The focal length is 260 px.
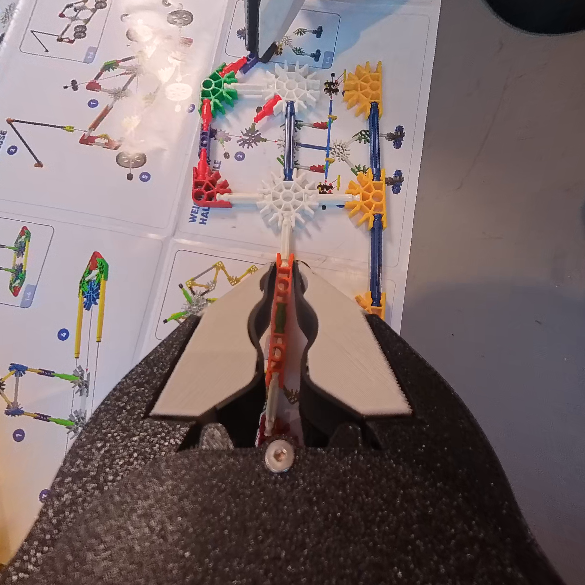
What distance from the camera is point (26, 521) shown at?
0.13m

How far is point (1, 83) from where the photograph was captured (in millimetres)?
172

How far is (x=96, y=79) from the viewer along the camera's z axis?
17.3 cm

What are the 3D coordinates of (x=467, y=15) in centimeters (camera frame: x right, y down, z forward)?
(11.9, -19.0, 17.9)

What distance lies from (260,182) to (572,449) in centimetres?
22.8

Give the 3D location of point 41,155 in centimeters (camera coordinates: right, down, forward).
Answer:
(-16.3, -8.9, 16.5)

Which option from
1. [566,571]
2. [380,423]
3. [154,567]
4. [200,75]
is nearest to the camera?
[154,567]

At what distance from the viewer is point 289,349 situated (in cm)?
14.7

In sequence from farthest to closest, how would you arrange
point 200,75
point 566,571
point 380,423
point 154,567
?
point 200,75 > point 566,571 > point 380,423 > point 154,567

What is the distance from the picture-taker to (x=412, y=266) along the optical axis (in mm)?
154

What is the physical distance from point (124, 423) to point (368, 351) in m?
0.07

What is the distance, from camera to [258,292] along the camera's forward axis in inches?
4.26

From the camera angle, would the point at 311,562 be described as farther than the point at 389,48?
No

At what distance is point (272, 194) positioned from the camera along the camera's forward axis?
0.16m

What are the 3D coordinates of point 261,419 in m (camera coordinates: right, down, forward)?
(-0.017, 0.070, 0.141)

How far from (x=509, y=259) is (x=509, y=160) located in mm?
64

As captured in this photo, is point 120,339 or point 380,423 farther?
point 120,339

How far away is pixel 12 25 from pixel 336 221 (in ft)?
0.88

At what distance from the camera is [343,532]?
42 mm

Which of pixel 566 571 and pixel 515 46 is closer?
pixel 566 571

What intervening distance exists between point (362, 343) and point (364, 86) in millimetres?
172

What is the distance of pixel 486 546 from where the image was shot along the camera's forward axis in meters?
0.04

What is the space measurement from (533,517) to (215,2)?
1.216ft
